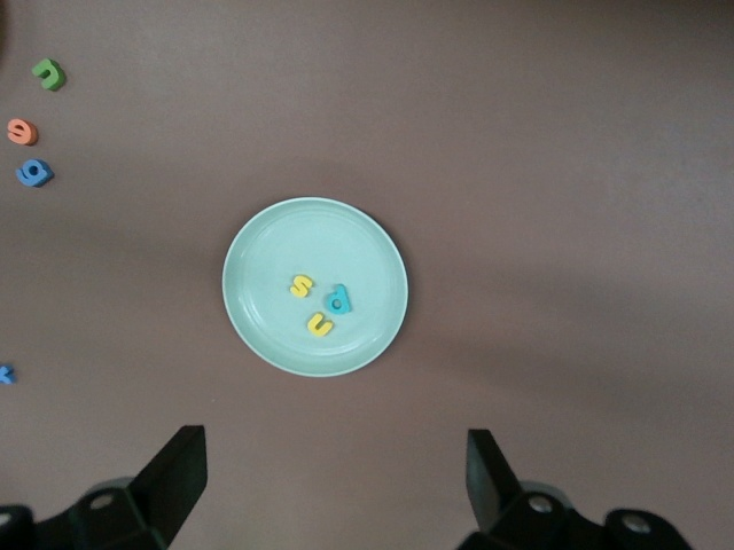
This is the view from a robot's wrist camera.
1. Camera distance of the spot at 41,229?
51cm
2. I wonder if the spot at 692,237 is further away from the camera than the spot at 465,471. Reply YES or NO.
NO
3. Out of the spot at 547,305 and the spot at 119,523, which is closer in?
The spot at 119,523
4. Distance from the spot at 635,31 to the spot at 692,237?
21cm
